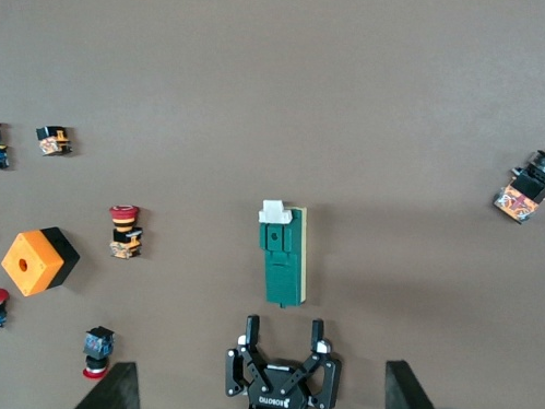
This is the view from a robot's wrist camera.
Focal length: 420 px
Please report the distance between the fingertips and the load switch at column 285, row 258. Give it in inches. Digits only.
13.6
